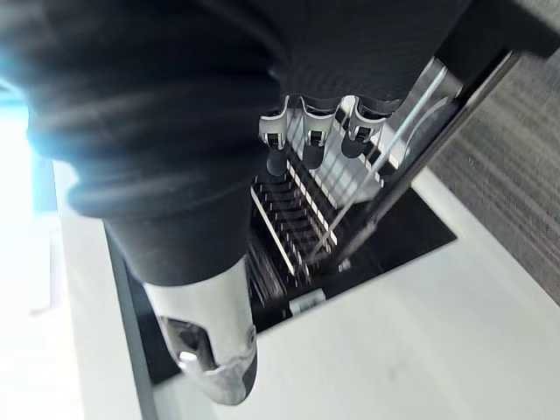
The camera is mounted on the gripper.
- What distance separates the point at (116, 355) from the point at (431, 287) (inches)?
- Around 17.8 inches
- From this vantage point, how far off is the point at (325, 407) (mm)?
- Around 291 millimeters
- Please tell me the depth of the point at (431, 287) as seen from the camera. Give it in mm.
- Around 440 millimeters
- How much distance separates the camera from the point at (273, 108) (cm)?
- Around 6.2 centimeters
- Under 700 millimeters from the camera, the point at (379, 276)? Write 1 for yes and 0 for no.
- 1
